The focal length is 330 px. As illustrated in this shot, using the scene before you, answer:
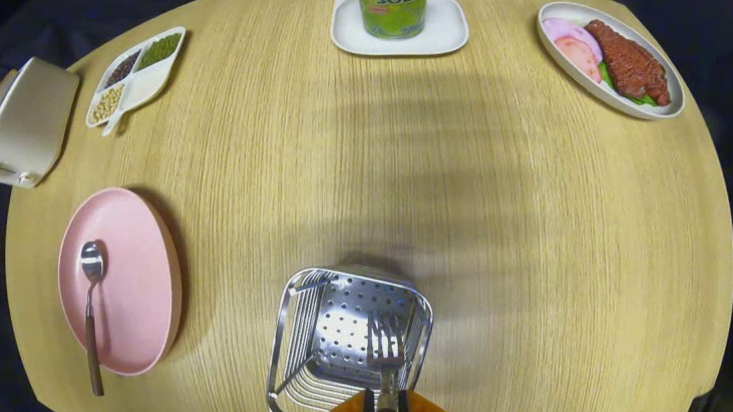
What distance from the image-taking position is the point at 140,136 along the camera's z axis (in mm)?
311

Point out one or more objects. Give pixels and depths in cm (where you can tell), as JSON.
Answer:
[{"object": "round wooden table", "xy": [539, 241], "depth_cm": 23.6}, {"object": "pink plate", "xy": [138, 291], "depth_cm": 26.2}, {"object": "white container", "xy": [26, 122]}, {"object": "fork", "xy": [385, 346]}, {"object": "wire cutlery holder", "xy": [299, 346]}, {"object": "divided snack dish", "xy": [136, 76]}]

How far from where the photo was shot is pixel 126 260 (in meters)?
0.270

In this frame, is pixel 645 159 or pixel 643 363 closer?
pixel 643 363

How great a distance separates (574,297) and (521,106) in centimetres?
19.7

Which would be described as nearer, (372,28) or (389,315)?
(389,315)

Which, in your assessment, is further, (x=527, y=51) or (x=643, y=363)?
(x=527, y=51)

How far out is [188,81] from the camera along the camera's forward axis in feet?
1.052

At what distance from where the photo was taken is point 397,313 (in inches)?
8.90

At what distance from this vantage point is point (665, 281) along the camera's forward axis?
0.211 meters

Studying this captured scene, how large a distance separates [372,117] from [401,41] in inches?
4.18

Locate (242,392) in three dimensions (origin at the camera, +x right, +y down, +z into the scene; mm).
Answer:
(-119, 188, 238)

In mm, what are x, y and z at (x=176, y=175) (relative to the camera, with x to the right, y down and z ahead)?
(-188, -43, 290)

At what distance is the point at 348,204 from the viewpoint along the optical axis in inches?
10.28

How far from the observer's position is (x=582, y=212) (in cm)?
23.7

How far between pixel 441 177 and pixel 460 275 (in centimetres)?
8.9

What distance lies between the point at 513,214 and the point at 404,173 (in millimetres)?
95

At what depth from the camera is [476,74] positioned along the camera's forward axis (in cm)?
27.6
